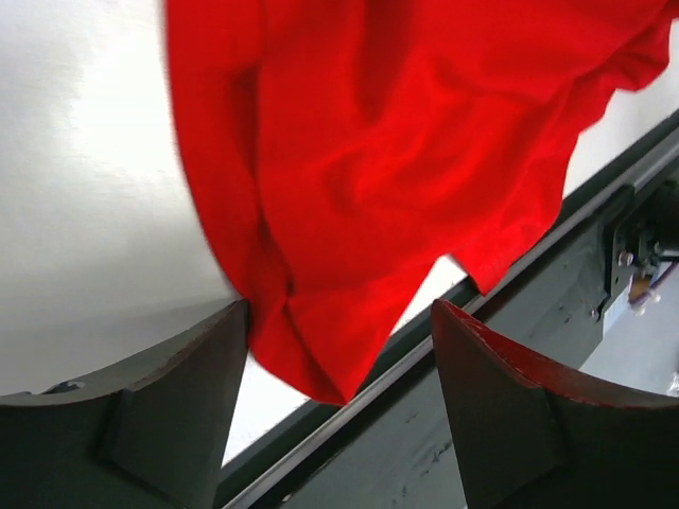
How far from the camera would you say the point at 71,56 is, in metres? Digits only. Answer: 0.104
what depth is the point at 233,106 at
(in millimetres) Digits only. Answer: 129
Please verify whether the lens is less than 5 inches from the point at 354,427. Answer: no
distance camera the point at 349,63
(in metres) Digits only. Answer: 0.134
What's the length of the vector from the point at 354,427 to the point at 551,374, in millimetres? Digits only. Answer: 145
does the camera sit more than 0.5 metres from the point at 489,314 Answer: no
